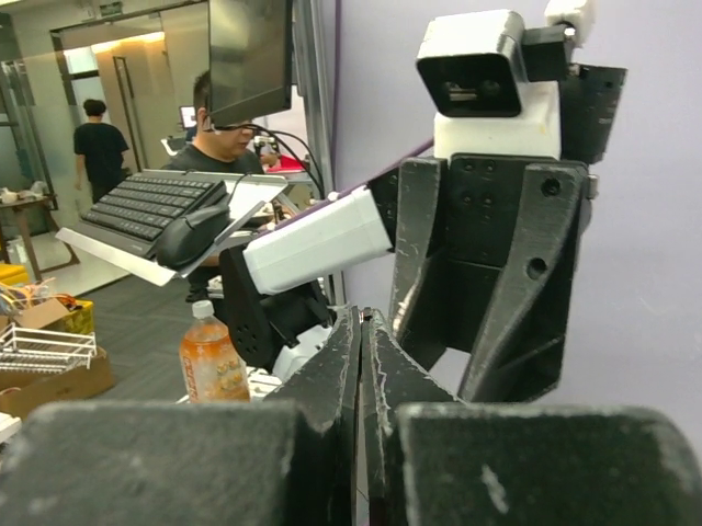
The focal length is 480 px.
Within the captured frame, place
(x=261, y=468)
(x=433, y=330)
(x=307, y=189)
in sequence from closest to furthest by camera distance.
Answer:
(x=261, y=468) < (x=433, y=330) < (x=307, y=189)

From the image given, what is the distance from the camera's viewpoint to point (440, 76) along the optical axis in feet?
0.662

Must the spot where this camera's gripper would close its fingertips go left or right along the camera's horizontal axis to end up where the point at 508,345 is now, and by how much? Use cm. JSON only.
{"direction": "right", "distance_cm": 5.9}

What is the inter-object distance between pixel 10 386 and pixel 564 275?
279.9cm

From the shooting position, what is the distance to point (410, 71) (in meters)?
0.624

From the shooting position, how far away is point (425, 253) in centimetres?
21.1

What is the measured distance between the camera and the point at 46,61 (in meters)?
4.579

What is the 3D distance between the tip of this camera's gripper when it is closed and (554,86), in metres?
0.136

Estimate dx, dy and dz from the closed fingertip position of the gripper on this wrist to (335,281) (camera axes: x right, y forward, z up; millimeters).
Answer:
(-28, 605, -12)

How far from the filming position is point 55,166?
176.74 inches

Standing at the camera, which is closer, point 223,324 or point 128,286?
point 223,324

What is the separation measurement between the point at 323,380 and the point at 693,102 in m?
0.606

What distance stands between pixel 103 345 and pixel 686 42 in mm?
3286

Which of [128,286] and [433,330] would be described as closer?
[433,330]

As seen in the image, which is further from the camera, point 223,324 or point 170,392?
point 170,392

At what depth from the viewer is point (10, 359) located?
7.640 ft

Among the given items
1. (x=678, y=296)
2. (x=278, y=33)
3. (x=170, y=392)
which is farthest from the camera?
(x=170, y=392)

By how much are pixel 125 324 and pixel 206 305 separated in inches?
114.75

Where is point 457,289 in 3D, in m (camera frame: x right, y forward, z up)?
(0.053, 0.234, -0.013)

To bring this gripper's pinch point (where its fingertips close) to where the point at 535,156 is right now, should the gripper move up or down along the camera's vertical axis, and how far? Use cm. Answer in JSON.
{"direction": "up", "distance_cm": 6.4}

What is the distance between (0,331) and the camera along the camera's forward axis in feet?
8.213

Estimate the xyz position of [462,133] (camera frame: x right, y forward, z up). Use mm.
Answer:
(52, 221, 61)

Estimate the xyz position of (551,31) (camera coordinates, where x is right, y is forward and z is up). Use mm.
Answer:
(80, 185, 92)

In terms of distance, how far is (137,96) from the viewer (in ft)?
14.845

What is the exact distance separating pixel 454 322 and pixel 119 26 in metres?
5.316

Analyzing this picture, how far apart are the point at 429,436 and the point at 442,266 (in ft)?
0.650

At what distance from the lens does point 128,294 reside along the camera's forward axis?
13.038 feet
